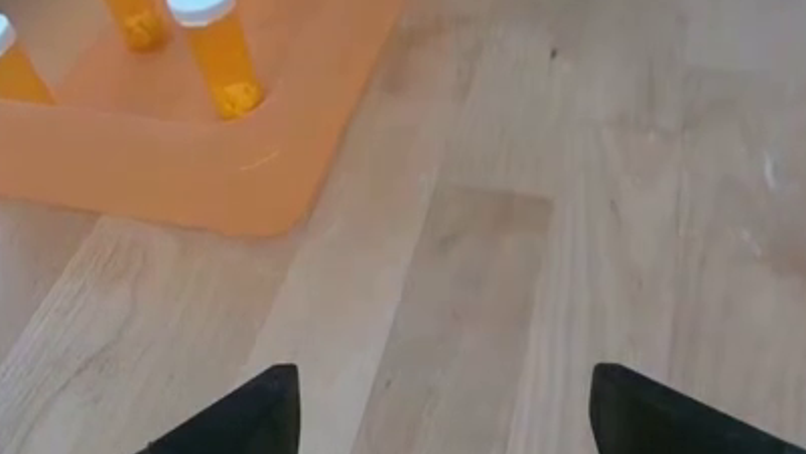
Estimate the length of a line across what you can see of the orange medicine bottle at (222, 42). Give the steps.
Physical size ≈ 2.3 cm
Endpoints: (194, 56), (243, 33)
Size in pixels = √((243 - 194)² + (56 - 33)²) = 54 px
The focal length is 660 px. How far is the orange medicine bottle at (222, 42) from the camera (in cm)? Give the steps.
Depth = focal length × physical size / size in pixels = 660 × 2.3 / 54 = 28.1 cm
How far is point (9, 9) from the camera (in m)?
0.309
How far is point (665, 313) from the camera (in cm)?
22.3
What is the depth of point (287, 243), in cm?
26.0
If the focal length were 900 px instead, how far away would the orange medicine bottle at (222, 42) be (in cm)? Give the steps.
Depth = focal length × physical size / size in pixels = 900 × 2.3 / 54 = 38.3 cm
